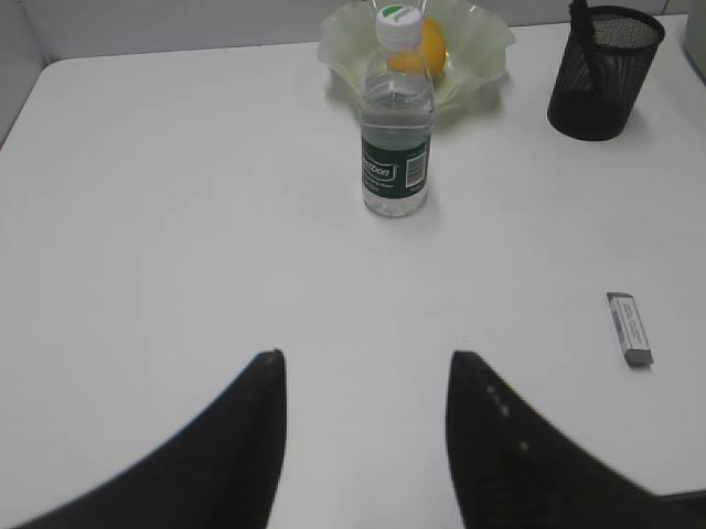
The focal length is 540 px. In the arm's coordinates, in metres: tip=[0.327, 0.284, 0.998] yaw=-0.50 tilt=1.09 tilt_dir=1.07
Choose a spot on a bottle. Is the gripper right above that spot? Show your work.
Bottle: at (394, 143)
Going straight down, the gripper lands: below the image
Gap right in the image ~ 0.028 m
Gap up in the image ~ 0.285 m
Image right, in the arm's axes = (cos(yaw), sin(yaw)) = (cos(-0.50), sin(-0.50)) = (0.878, -0.479)
Image up, in the arm's axes = (-sin(yaw), cos(yaw)) = (0.479, 0.878)
Move = gap right * image right + gap up * image up = 0.028 * (0.878, -0.479) + 0.285 * (0.479, 0.878) = (0.161, 0.237) m
Goal = tip + move = (0.327, 0.284) + (0.161, 0.237) = (0.488, 0.521) m
Length of the move = sqrt(0.161**2 + 0.237**2) = 0.287 m
Lined up (within 0.02 m)? 0.287 >= 0.02, so no
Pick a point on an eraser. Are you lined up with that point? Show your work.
Eraser: at (631, 326)
Going straight down, the gripper lands: below the image
Gap right in the image ~ 0.197 m
Gap up in the image ~ 0.166 m
Image right, in the arm's axes = (cos(yaw), sin(yaw)) = (cos(-0.50), sin(-0.50)) = (0.878, -0.479)
Image up, in the arm's axes = (-sin(yaw), cos(yaw)) = (0.479, 0.878)
Move = gap right * image right + gap up * image up = 0.197 * (0.878, -0.479) + 0.166 * (0.479, 0.878) = (0.252, 0.051) m
Goal = tip + move = (0.327, 0.284) + (0.252, 0.051) = (0.579, 0.335) m
Length of the move = sqrt(0.252**2 + 0.051**2) = 0.257 m
Lined up (within 0.02 m)? 0.257 >= 0.02, so no
